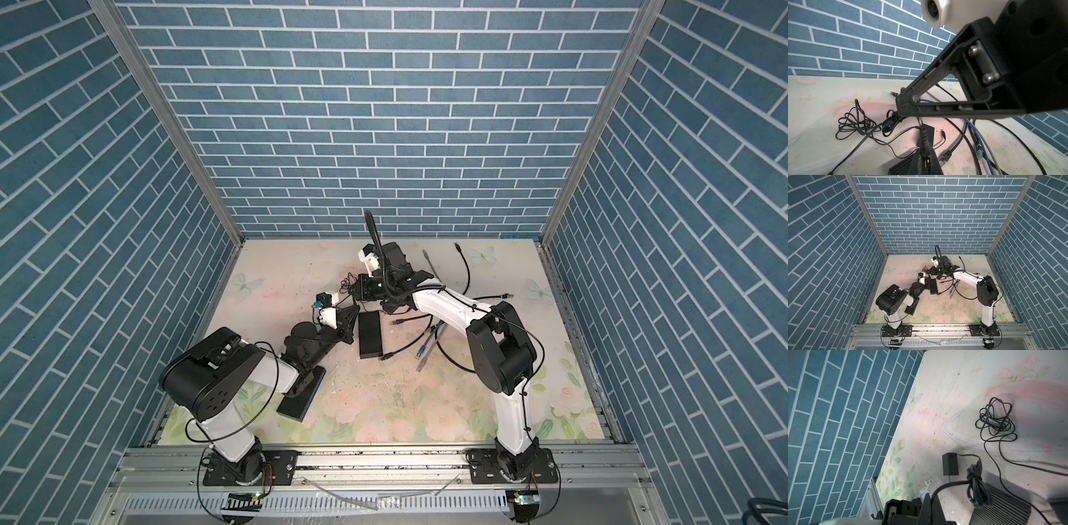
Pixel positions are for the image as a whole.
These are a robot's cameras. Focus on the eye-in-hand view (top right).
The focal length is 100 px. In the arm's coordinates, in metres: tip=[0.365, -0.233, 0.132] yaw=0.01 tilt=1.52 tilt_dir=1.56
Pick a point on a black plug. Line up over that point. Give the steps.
Black plug: at (924, 140)
Where the gripper would land: (923, 152)
Offset right in the image ≈ -0.003 m
Offset up in the image ≈ 0.002 m
Image right, in the arm's axes = (cos(yaw), sin(yaw)) = (cos(0.01), sin(0.01)) = (1.000, 0.010)
Image up, in the arm's axes = (-sin(yaw), cos(yaw)) = (-0.010, 1.000)
Move = offset right × image right + offset up × image up = -0.003 × (1.000, 0.010) + 0.002 × (-0.010, 1.000) = (-0.003, 0.002) m
New position = tip + move = (0.365, -0.233) + (-0.003, 0.002) = (0.362, -0.231) m
Length of the move = √((-0.003)² + 0.002²) = 0.004 m
Lined up to begin with (within 0.02 m)? 0.004 < 0.02, so yes
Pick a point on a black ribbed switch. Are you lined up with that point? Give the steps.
Black ribbed switch: at (901, 168)
Where the gripper would land: (923, 152)
Offset right in the image ≈ -0.008 m
Offset up in the image ≈ 0.030 m, ignoring height (the point only appears below the landing spot because of the viewpoint)
Image right, in the arm's axes = (cos(yaw), sin(yaw)) = (cos(0.01), sin(0.01)) = (1.000, 0.010)
Image up, in the arm's axes = (-sin(yaw), cos(yaw)) = (-0.010, 1.000)
Move = offset right × image right + offset up × image up = -0.008 × (1.000, 0.010) + 0.030 × (-0.010, 1.000) = (-0.008, 0.030) m
New position = tip + move = (0.365, -0.233) + (-0.008, 0.030) = (0.357, -0.203) m
Length of the move = √((-0.008)² + 0.030²) = 0.031 m
Lined up (within 0.02 m)? 0.031 ≥ 0.02, so no
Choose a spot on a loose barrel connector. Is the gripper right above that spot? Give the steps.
Loose barrel connector: at (943, 134)
Where the gripper would land: (923, 152)
Offset right in the image ≈ 0.096 m
Offset up in the image ≈ 0.135 m
Image right, in the arm's axes = (cos(yaw), sin(yaw)) = (cos(0.01), sin(0.01)) = (1.000, 0.010)
Image up, in the arm's axes = (-sin(yaw), cos(yaw)) = (-0.010, 1.000)
Move = offset right × image right + offset up × image up = 0.096 × (1.000, 0.010) + 0.135 × (-0.010, 1.000) = (0.095, 0.136) m
New position = tip + move = (0.365, -0.233) + (0.095, 0.136) = (0.460, -0.097) m
Length of the move = √(0.095² + 0.136²) = 0.166 m
Lined up (within 0.02 m)? 0.166 ≥ 0.02, so no
